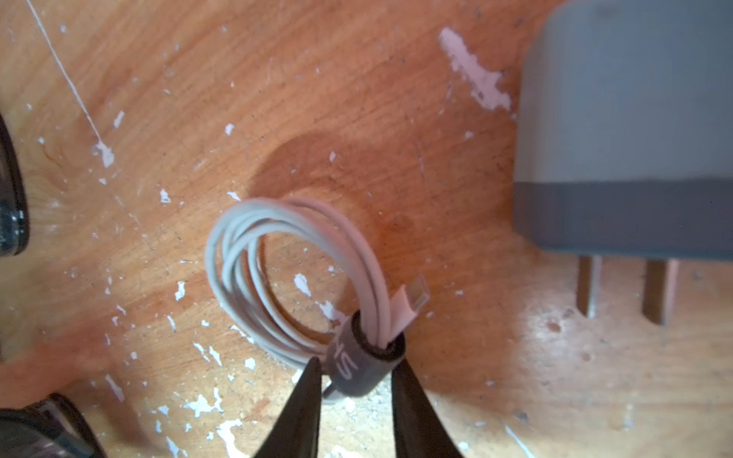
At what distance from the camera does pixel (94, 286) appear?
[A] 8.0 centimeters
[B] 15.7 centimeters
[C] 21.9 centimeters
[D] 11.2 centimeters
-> B
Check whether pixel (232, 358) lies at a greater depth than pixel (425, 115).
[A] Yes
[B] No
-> A
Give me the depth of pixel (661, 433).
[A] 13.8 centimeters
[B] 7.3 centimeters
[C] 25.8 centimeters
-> B
